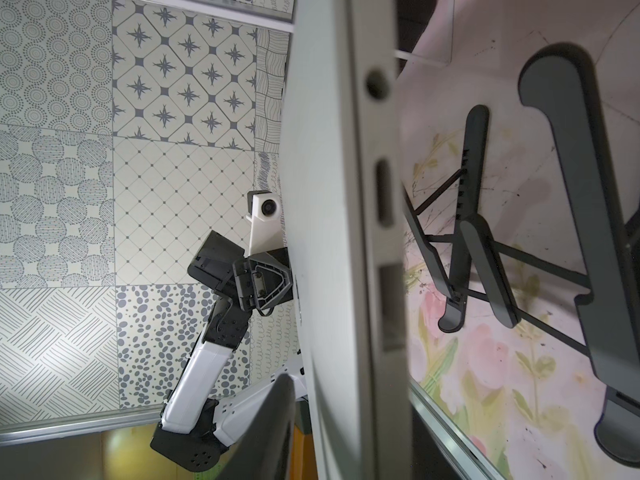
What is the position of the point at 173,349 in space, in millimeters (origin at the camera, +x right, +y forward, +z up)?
(-404, 774, -282)

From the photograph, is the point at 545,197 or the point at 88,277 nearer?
the point at 545,197

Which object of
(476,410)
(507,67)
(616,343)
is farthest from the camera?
(476,410)

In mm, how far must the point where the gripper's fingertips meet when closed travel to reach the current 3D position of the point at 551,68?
154

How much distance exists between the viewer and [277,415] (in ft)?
0.25

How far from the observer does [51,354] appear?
2.319ft

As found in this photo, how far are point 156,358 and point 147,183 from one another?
44.2 cm

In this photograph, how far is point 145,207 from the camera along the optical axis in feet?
2.35

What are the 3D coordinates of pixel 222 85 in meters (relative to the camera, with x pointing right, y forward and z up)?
(-0.261, 0.732, 0.390)

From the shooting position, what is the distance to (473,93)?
1.033ft

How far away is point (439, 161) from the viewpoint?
376 mm

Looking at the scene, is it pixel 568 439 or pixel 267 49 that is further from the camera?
pixel 267 49

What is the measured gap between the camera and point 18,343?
0.69 m

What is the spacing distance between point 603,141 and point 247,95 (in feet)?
2.59

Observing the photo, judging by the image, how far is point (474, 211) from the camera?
0.31 metres

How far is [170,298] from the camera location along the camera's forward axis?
2.480 feet

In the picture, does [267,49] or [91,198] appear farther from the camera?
[267,49]

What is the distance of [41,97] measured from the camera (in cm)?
64.5

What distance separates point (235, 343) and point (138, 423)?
0.56 m

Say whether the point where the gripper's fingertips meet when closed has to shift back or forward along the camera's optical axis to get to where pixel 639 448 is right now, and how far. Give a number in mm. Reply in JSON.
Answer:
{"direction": "forward", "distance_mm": 76}

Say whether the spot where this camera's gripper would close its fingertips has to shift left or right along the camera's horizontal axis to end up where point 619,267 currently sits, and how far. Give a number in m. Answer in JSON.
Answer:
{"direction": "right", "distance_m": 0.141}

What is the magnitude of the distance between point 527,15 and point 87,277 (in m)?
0.95

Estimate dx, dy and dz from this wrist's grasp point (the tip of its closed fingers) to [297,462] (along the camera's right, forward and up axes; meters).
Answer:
(-0.051, 0.482, -0.388)

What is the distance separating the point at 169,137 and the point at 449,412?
0.81 m

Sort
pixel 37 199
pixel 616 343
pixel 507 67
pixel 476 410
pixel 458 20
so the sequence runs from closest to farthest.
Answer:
pixel 616 343, pixel 507 67, pixel 476 410, pixel 458 20, pixel 37 199

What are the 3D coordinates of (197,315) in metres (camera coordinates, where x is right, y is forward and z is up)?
(-0.343, 0.777, -0.197)

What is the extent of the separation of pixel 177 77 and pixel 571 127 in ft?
2.74
